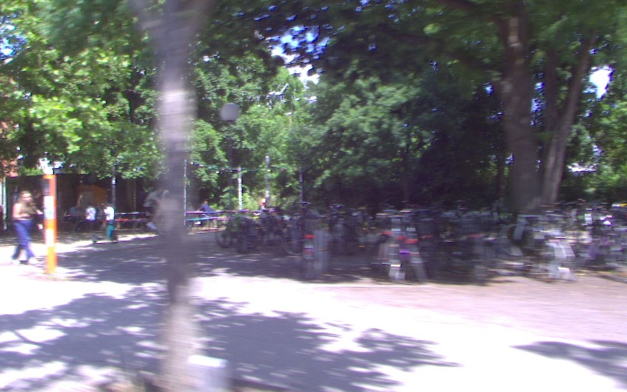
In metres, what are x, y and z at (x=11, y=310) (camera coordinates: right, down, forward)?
(-3.96, 1.44, 7.12)

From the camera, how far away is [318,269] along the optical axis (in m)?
9.44

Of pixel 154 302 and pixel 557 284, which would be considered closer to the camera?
pixel 154 302

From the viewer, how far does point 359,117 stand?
75.9ft

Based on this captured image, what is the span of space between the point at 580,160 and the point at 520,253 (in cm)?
2878

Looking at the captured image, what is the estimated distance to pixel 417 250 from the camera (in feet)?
28.3

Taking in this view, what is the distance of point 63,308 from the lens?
23.5ft

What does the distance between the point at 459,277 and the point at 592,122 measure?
2554 cm

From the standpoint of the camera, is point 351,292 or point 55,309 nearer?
point 55,309

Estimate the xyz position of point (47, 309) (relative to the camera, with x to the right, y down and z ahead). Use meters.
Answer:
(-3.45, 1.42, 7.10)

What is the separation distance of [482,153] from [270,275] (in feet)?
52.0

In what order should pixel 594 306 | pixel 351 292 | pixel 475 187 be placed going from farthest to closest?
1. pixel 475 187
2. pixel 351 292
3. pixel 594 306

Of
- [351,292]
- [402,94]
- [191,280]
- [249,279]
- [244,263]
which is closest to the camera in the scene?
[191,280]

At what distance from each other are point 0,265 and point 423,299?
8954mm

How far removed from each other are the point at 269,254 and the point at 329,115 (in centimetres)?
1256

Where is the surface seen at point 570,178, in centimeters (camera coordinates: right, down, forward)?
(1301, -85, 2947)

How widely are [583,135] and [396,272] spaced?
2516cm

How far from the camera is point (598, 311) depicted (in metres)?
6.77

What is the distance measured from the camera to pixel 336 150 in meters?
27.9

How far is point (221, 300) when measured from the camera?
7461 millimetres

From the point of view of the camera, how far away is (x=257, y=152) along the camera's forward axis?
1189 inches

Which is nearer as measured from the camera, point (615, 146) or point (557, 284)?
point (557, 284)

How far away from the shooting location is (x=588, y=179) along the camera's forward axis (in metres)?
30.1
